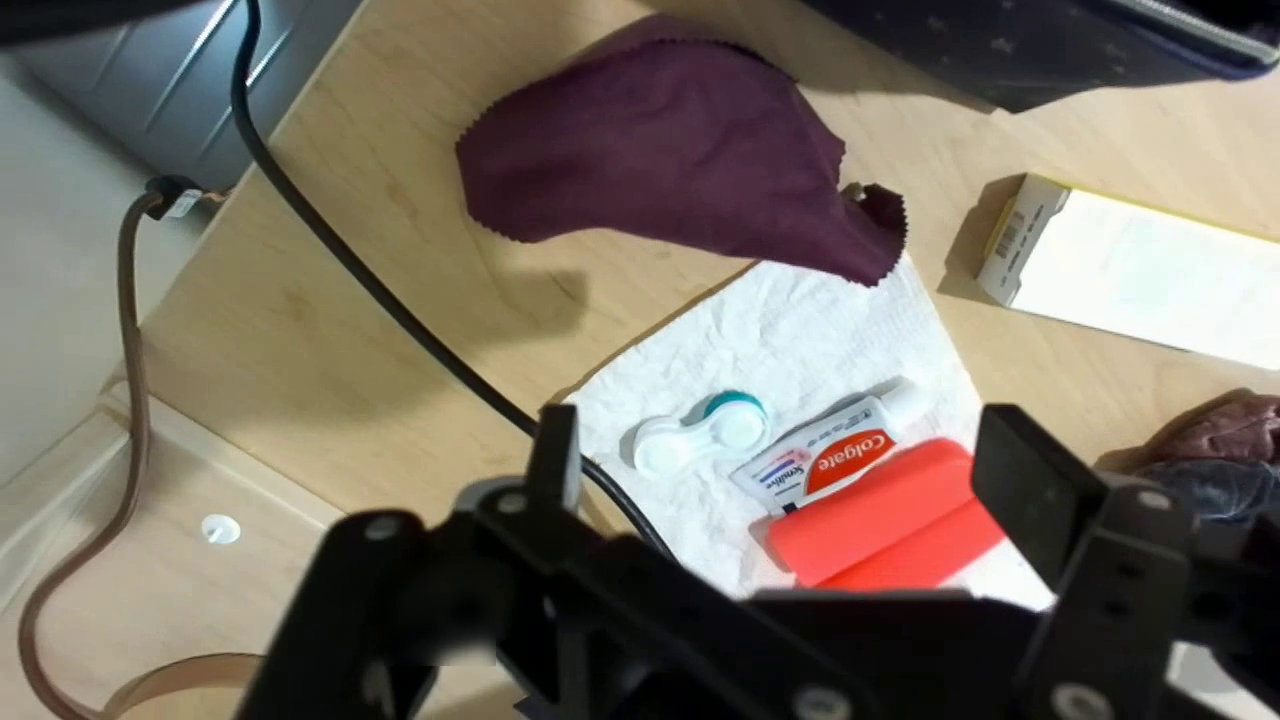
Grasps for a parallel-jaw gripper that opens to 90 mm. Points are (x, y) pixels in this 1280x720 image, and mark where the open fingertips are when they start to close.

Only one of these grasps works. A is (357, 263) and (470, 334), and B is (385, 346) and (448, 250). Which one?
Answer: B

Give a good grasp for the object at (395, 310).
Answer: [[374, 321], [432, 251]]

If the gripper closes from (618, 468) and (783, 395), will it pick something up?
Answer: Yes

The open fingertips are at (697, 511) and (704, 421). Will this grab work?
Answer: No

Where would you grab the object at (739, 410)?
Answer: [[609, 453], [790, 411]]

